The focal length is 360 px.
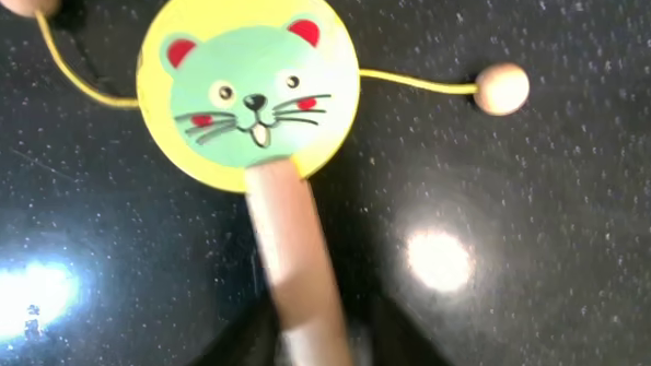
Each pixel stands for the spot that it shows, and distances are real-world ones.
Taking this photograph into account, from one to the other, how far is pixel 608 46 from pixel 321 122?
0.267 feet

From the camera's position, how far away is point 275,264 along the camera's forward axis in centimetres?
7.9

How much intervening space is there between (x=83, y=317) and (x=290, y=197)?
0.068m

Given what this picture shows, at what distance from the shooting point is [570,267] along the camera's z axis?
0.103 metres

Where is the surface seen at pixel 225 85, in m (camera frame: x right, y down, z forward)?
(-0.022, -0.021, 0.078)

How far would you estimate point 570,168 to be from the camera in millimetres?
99

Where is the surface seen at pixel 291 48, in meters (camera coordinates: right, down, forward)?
(-0.007, -0.030, 0.079)

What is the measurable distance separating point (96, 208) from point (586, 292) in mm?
139

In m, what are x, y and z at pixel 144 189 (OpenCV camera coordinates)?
(-0.047, 0.002, 0.093)

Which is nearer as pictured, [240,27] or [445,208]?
[240,27]

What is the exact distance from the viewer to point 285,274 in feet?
0.258

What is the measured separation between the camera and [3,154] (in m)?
0.090

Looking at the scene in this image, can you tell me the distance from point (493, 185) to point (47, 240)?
0.393 ft

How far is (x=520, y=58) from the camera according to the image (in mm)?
95

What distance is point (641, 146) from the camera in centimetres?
9.9

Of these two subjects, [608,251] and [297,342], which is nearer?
[297,342]

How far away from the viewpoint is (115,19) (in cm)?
8.8

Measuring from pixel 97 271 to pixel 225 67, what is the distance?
2.52 inches

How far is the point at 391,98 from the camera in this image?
94mm

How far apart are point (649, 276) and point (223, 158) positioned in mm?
125
